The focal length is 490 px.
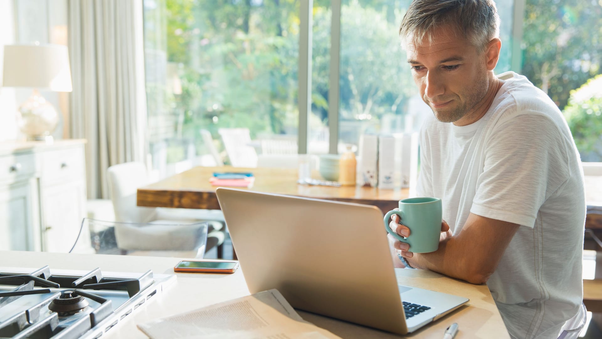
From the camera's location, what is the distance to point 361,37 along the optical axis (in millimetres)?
4172

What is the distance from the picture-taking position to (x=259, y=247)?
790mm

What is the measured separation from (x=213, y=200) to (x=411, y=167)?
3.12ft

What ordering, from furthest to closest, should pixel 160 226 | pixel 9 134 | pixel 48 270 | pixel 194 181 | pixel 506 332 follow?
1. pixel 9 134
2. pixel 194 181
3. pixel 160 226
4. pixel 48 270
5. pixel 506 332

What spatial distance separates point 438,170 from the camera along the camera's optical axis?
4.41ft

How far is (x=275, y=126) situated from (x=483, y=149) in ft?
11.2

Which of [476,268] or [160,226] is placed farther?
[160,226]

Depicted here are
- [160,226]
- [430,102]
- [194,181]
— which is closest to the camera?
[430,102]

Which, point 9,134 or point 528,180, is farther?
point 9,134

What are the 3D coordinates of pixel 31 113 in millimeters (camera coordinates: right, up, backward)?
(-1712, 353, -3096)

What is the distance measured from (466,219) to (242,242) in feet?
1.99

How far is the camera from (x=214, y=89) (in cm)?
452

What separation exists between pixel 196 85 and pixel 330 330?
4.07 m

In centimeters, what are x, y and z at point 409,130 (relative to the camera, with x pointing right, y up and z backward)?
(95, 34, -424)

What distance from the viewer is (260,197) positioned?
2.39 feet

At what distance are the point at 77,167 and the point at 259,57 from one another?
1.83m

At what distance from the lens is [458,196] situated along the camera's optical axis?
1.23 metres

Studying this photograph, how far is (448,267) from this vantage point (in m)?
0.98

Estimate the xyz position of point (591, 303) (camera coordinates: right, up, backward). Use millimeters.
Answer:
(1000, -459, -1678)

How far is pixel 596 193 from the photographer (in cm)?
213

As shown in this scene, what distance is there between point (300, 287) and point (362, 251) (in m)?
0.17

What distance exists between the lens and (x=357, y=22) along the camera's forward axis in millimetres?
4152

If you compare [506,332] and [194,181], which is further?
[194,181]
